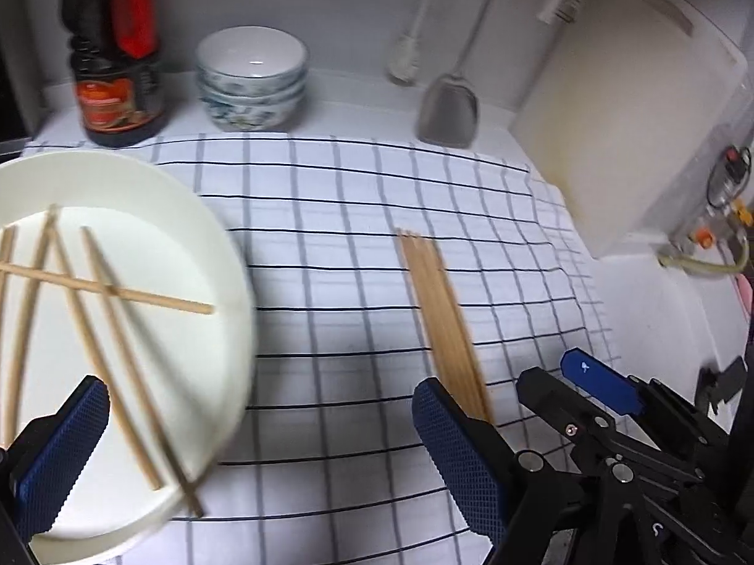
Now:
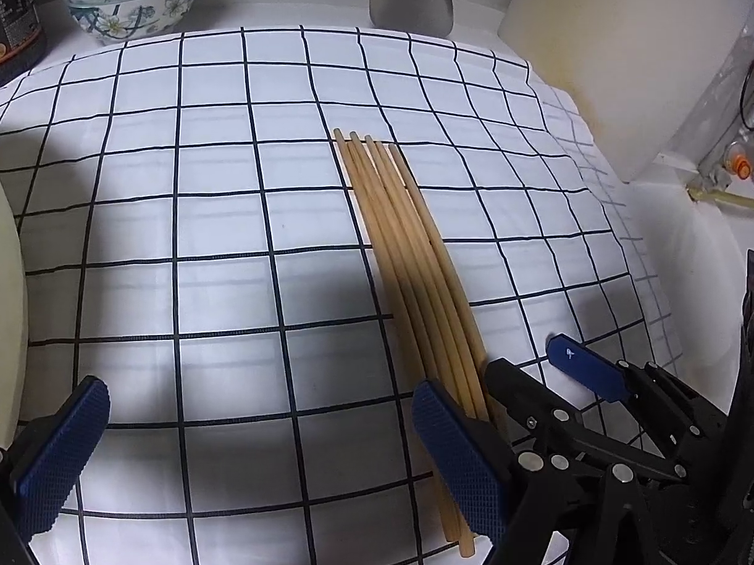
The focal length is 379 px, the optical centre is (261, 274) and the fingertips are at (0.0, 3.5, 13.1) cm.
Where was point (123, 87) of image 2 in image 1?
[252, 176]
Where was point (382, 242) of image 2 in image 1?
[426, 305]
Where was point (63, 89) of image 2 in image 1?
[202, 166]
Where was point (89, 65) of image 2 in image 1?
[220, 149]
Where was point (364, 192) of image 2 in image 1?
[415, 272]
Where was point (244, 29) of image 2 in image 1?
[335, 139]
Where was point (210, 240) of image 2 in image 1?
[328, 299]
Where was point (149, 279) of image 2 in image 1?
[291, 319]
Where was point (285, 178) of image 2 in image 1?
[368, 261]
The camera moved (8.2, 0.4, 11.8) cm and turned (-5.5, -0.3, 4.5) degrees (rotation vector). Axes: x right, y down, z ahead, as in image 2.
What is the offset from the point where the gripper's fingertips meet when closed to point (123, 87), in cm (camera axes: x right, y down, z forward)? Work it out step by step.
In image 1: (252, 176)
Lens distortion: too large to triangulate
Estimated depth ≈ 23.2 cm
Right of the camera ≈ -9.7 cm
Down from the camera ≈ -13.2 cm
Offset = (right, down, depth) - fingertips = (-9.7, -13.2, 23.2) - (0.0, 3.5, 13.1) = (-9.7, -16.7, 10.1) cm
Between the fingers? no
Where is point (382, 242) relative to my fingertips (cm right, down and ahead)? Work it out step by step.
In image 1: (426, 305)
Lens distortion: too large to triangulate
Estimated depth ≈ 18.9 cm
Right of the camera ≈ 6.3 cm
Down from the camera ≈ -1.7 cm
Offset = (right, down, depth) - fingertips = (6.3, -1.7, 18.9) - (0.0, 3.5, 13.1) = (6.3, -5.2, 5.8) cm
Between the fingers? no
